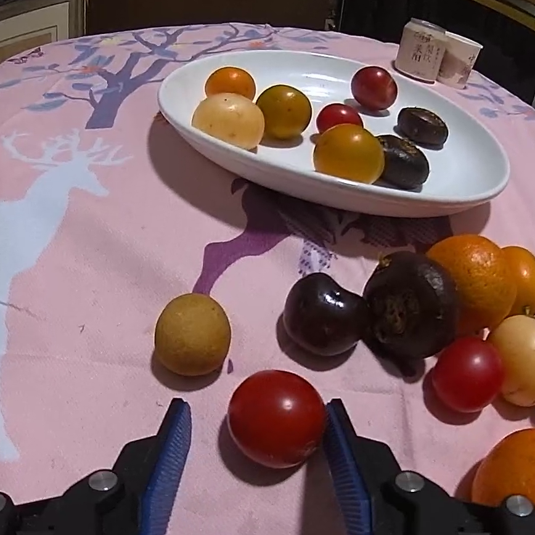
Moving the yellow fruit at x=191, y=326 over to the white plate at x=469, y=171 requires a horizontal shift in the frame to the right.
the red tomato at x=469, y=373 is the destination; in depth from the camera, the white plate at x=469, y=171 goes closer
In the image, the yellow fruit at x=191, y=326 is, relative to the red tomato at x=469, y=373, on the left.
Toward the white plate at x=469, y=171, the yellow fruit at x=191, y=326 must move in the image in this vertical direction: up.
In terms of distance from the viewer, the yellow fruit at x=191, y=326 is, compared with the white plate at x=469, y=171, closer.
